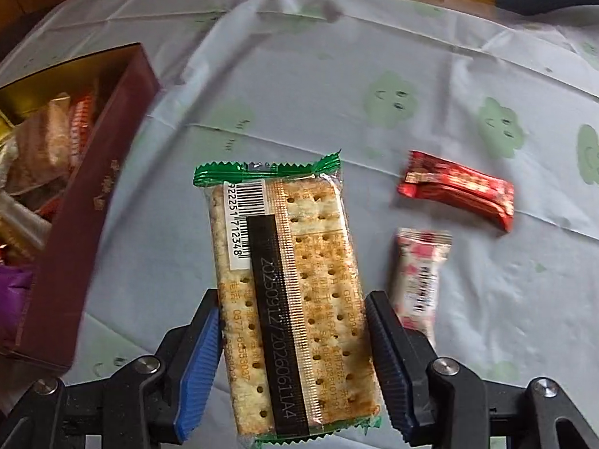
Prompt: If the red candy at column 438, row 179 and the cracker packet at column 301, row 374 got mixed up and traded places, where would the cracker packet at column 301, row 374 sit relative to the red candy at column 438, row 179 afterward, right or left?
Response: right

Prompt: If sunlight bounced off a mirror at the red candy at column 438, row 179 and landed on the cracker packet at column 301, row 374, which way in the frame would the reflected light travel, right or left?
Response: left

